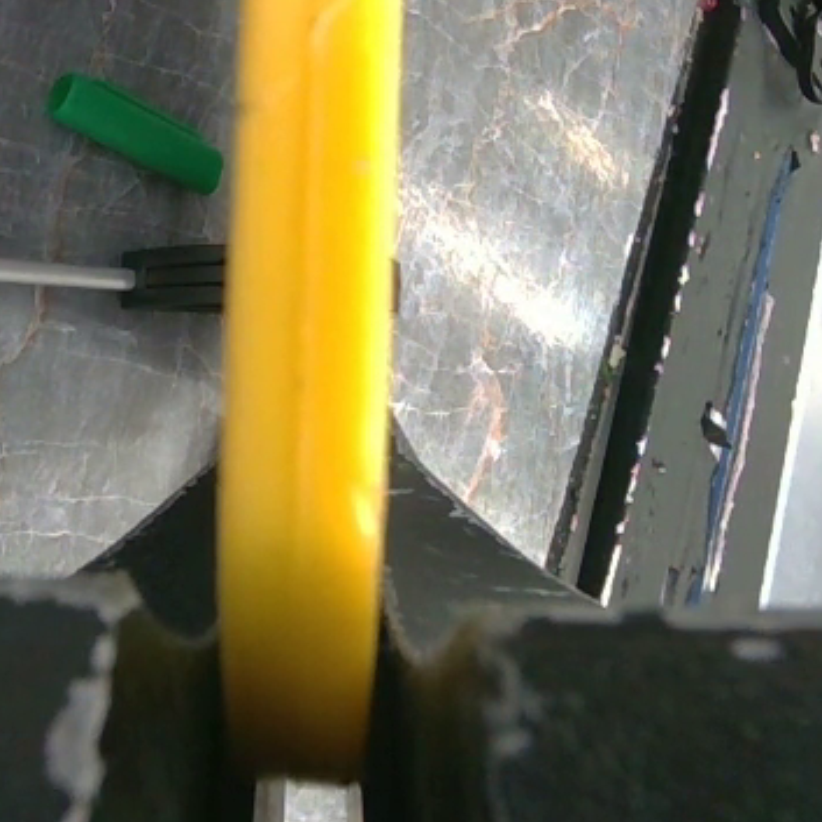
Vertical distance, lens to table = 19.8 centimeters
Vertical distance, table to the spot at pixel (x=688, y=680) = 18.2 centimeters
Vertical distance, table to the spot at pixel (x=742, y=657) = 18.3 centimeters
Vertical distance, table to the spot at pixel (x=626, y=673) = 18.0 centimeters
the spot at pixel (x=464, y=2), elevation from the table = 0.0 centimeters
